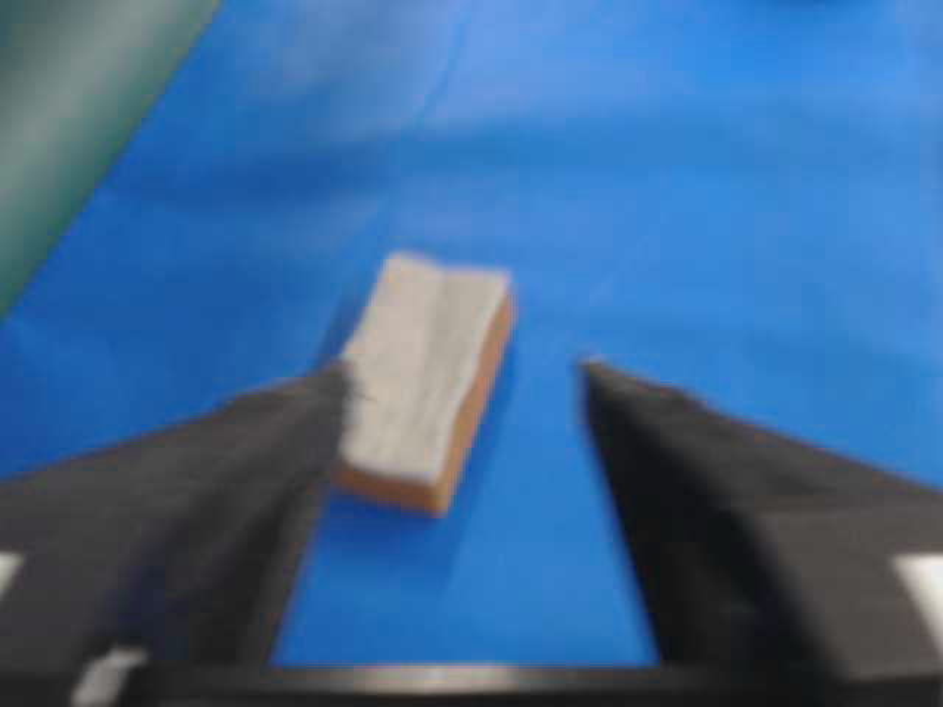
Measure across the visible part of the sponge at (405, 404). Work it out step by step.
Real size ≈ 10.2 cm
Edge pixels: (374, 500), (452, 266)
Size in pixels = √((452 − 374)² + (500 − 266)²) = 247 px
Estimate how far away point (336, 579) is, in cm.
34.1
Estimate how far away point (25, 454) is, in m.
0.381
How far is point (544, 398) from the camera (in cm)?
39.2
